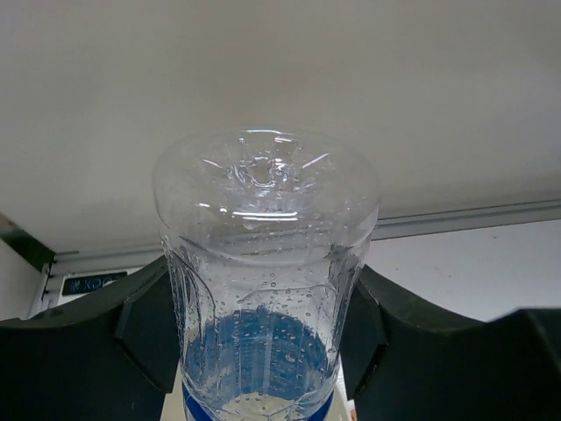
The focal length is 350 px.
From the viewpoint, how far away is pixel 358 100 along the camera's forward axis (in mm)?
405

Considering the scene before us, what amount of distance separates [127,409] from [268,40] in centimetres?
33.2

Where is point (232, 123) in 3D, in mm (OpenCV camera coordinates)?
(-50, -110, 417)

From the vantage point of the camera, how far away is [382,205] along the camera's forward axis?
1.969 ft

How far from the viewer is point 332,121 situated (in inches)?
16.84

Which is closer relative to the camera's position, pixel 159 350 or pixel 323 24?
pixel 159 350

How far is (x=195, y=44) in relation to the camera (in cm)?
33.1

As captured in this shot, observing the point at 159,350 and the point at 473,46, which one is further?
the point at 473,46

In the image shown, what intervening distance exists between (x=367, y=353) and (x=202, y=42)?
32.7 cm

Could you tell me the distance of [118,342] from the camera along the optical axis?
0.256ft

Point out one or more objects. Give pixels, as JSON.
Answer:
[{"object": "bottle", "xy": [263, 281]}]

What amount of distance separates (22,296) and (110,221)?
223 millimetres

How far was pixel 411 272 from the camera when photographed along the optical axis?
0.58 metres

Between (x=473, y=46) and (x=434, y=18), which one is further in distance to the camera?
(x=473, y=46)

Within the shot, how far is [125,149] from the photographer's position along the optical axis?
0.44 m

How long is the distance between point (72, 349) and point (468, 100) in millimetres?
480

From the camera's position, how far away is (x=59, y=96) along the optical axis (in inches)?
14.34

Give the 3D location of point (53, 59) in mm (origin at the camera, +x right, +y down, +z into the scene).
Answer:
(-214, -150, 330)
